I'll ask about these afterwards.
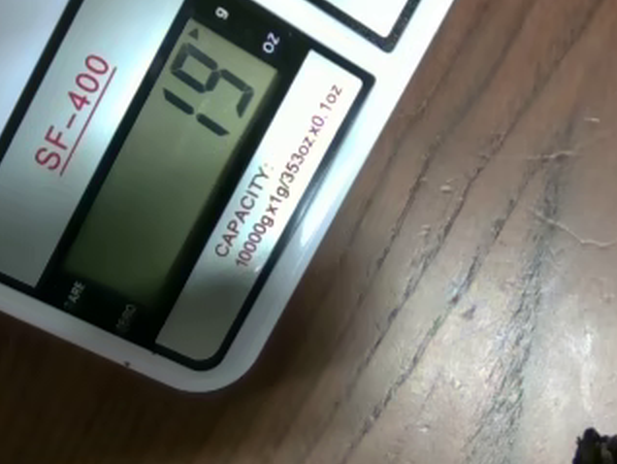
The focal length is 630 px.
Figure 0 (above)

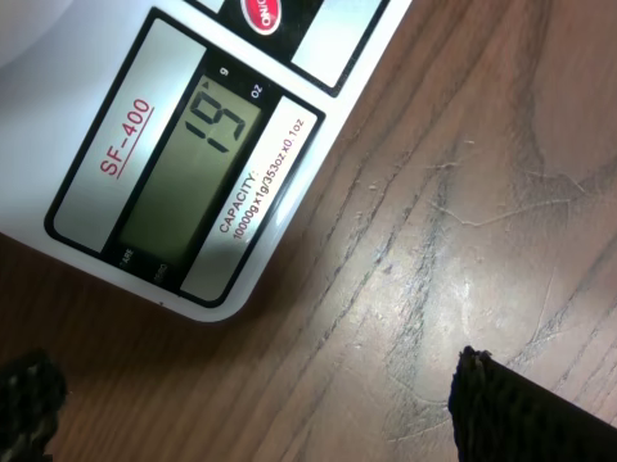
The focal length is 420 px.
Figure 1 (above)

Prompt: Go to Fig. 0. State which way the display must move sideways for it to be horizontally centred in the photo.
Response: right

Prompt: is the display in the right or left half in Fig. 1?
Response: left

